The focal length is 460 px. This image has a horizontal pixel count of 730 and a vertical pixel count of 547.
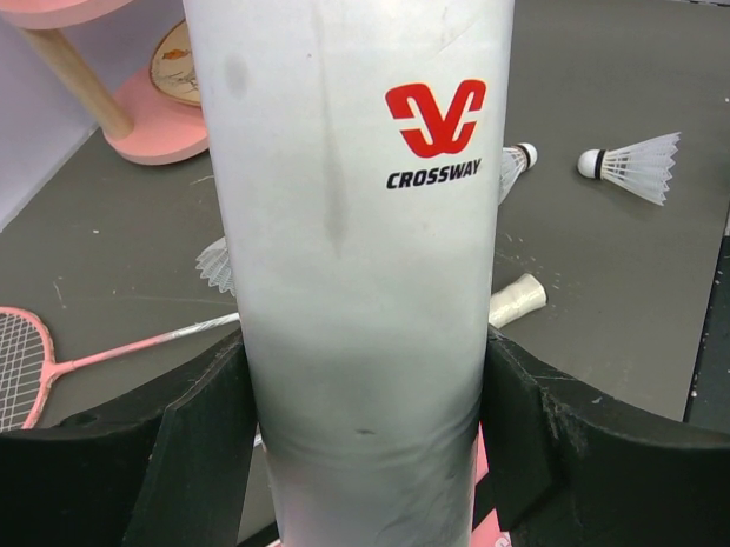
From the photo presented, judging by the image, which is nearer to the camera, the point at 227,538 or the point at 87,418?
the point at 87,418

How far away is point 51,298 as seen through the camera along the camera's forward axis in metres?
0.474

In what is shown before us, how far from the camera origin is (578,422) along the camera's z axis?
0.237ft

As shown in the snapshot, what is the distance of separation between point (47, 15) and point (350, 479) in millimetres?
452

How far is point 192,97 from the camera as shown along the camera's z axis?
524 millimetres

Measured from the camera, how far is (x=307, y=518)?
120mm

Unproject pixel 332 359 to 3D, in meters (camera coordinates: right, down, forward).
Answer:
(-0.007, 0.017, 0.093)

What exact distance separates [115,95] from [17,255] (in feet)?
0.738

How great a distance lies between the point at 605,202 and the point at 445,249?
409 millimetres

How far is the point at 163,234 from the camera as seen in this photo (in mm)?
493

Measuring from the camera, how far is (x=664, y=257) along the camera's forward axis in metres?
0.398

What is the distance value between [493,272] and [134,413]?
37.2 cm

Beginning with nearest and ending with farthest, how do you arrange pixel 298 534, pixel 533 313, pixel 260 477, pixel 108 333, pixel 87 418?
pixel 87 418 < pixel 298 534 < pixel 260 477 < pixel 533 313 < pixel 108 333

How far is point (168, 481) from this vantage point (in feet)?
0.249

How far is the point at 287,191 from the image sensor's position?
80 mm

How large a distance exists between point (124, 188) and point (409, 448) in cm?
53.6

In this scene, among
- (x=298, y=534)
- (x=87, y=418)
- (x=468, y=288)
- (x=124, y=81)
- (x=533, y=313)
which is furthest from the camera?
(x=124, y=81)

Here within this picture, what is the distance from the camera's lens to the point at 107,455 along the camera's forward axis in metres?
0.059

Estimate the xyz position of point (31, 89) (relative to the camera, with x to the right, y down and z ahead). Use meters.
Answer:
(-0.399, -0.220, 0.546)

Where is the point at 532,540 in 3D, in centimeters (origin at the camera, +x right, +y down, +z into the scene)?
(3.3, 5.3, 9.0)

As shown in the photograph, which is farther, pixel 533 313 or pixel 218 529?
pixel 533 313

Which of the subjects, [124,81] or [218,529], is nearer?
[218,529]
